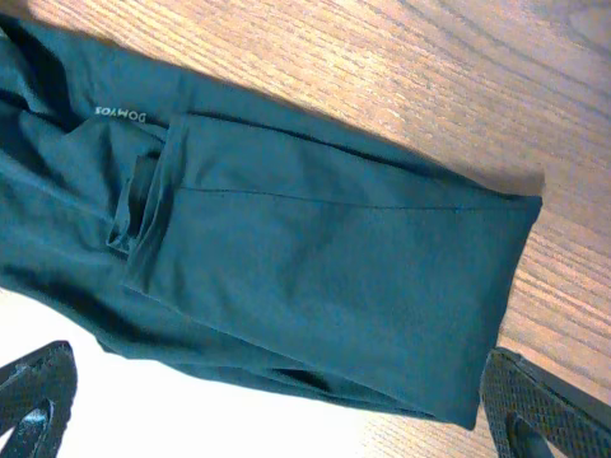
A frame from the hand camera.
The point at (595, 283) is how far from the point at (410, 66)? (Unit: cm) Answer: 18.2
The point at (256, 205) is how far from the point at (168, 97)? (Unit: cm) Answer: 10.5
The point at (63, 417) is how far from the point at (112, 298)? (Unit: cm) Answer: 23.1
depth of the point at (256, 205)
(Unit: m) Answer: 0.285
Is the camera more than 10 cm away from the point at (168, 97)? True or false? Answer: true
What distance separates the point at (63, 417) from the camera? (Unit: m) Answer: 0.086
